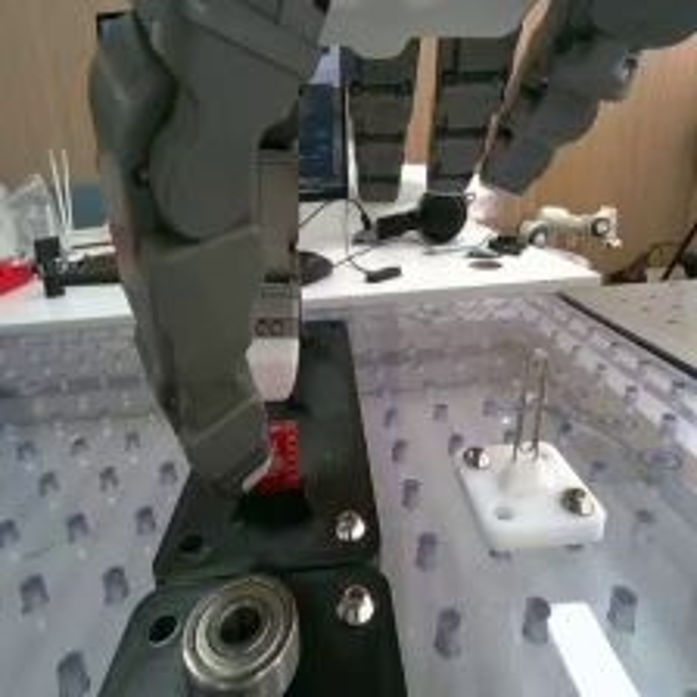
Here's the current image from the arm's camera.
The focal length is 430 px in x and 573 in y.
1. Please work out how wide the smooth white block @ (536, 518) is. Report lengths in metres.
0.039 m.
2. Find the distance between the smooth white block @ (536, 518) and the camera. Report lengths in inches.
5.3 in.
